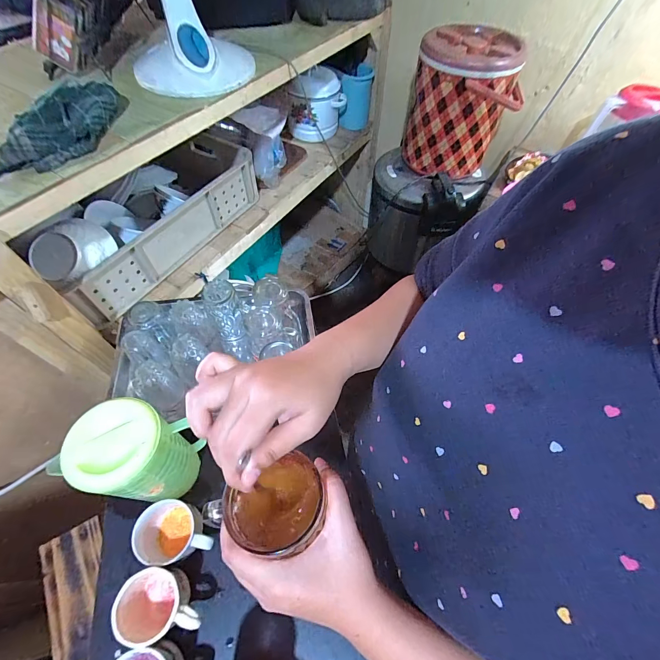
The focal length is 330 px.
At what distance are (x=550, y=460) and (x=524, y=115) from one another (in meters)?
1.300

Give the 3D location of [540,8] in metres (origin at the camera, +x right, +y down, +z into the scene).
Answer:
(0.594, -0.906, 0.939)

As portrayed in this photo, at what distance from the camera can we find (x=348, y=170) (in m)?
1.427

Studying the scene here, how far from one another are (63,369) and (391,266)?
1.108m

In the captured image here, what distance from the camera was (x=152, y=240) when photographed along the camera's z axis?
753mm

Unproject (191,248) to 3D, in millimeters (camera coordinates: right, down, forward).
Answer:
(-358, -209, 858)

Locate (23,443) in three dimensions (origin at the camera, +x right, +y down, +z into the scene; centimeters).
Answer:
(-61.0, 22.5, 66.4)

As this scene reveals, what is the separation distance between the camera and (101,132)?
56.1 centimetres

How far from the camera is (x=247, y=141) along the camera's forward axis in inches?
38.67

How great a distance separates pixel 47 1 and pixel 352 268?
119.2cm

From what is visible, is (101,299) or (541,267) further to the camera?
(101,299)

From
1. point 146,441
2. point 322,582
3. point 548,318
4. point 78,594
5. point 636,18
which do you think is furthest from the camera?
point 636,18

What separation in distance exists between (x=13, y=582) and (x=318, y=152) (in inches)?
56.71

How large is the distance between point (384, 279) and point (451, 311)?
1186 millimetres

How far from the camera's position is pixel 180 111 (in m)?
0.625

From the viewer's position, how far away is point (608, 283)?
18.3 centimetres

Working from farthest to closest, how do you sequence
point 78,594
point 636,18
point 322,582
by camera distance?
1. point 636,18
2. point 78,594
3. point 322,582

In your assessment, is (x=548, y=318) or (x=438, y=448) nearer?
(x=548, y=318)

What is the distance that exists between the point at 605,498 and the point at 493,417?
0.217 ft

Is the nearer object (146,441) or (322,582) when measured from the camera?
(322,582)

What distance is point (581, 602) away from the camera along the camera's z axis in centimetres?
16.5

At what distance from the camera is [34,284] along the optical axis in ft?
1.727

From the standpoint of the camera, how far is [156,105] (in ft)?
2.117
